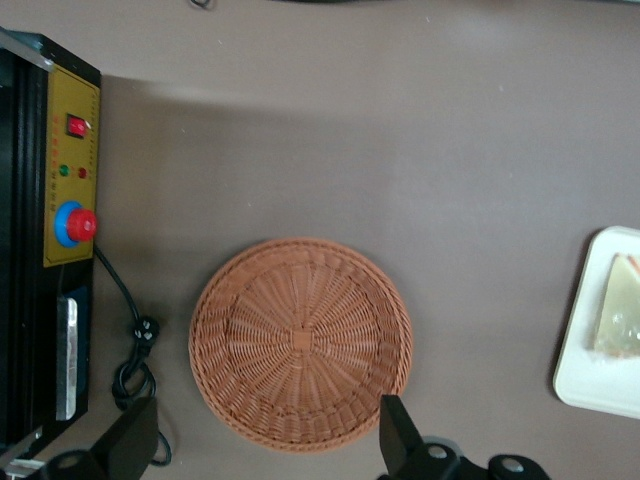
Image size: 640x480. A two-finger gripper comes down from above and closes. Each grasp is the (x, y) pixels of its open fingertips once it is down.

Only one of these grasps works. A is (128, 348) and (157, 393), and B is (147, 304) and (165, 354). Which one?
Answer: A

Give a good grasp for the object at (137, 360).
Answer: [[125, 352], [156, 356]]

